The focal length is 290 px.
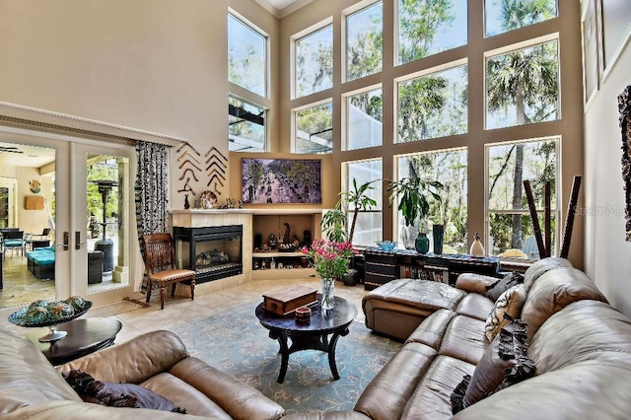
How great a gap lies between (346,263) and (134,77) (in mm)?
4307

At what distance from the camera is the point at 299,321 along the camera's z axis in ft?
8.04

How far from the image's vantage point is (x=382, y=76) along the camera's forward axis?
5664 millimetres

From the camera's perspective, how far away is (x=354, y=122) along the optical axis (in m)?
6.23

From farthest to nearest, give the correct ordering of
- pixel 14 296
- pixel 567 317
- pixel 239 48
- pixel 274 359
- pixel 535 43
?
pixel 239 48
pixel 535 43
pixel 14 296
pixel 274 359
pixel 567 317

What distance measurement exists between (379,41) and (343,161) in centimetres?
245

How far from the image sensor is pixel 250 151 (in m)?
6.64

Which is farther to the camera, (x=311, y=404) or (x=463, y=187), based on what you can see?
(x=463, y=187)

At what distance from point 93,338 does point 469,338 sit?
280 centimetres

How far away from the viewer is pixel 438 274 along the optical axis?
177 inches

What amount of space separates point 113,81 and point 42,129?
3.74 feet

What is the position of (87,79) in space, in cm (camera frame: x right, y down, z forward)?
(-310, -178, 396)

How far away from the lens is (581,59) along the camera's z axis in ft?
12.7

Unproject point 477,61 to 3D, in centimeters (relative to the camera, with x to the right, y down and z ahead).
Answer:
(260, -238, 468)

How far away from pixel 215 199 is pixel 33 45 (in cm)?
312

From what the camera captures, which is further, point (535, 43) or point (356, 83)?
point (356, 83)

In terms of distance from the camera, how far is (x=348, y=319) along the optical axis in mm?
2547

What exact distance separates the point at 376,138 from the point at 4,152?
553 centimetres

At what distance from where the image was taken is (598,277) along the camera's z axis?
2.91 meters

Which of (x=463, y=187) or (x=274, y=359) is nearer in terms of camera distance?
(x=274, y=359)

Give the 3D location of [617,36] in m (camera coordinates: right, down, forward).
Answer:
(2.28, -1.31, 2.20)

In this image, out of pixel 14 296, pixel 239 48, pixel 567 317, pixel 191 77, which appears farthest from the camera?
pixel 239 48

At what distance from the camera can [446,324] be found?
8.01 ft
